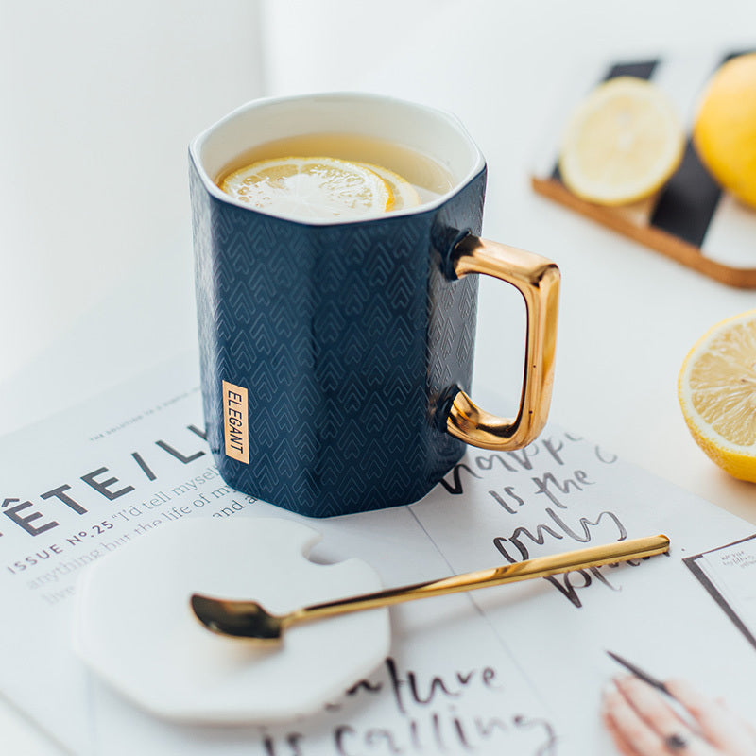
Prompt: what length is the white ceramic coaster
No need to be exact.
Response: 0.09 m.

